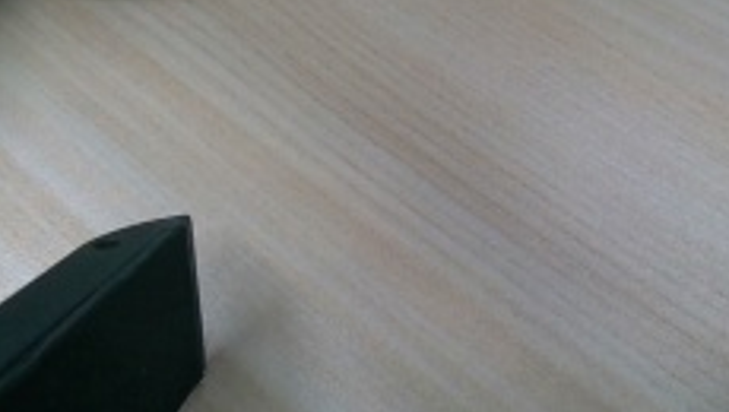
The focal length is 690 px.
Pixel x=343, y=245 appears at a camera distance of 10.6cm.
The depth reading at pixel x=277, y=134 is 11.6cm.
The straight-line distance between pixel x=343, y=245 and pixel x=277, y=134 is 2.3cm.
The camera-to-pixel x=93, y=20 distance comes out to 13.1cm.
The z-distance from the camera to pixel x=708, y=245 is 9.9cm.
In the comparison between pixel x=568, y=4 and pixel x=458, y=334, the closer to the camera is pixel x=458, y=334.
